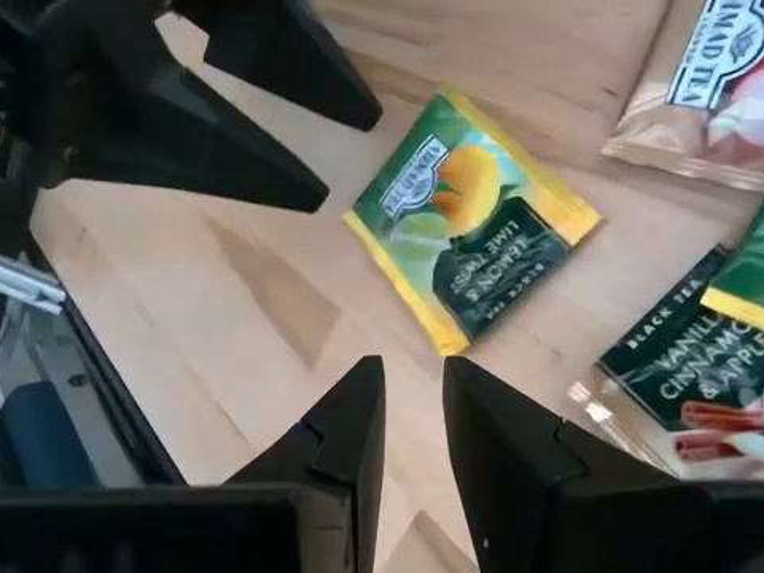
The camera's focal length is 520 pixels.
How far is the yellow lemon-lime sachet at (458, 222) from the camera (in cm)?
17.7
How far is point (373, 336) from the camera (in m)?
0.198
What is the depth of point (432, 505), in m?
0.176
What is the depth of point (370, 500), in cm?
7.7
